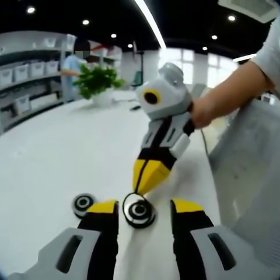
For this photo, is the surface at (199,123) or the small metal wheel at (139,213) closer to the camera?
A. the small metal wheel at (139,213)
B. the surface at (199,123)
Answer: A.
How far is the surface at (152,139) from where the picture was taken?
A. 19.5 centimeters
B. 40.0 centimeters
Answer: A.
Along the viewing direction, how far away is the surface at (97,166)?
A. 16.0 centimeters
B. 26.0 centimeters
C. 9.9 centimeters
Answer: B.
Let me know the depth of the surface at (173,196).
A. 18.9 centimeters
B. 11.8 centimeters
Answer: A.
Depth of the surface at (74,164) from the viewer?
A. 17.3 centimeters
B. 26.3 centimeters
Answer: B.
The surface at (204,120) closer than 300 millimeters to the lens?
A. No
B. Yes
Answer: B.
